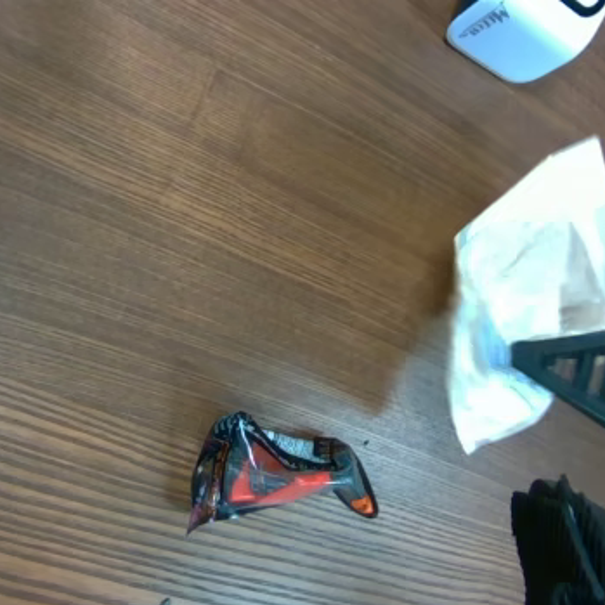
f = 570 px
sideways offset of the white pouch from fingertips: 198 mm to the right
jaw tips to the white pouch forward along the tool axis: 253 mm
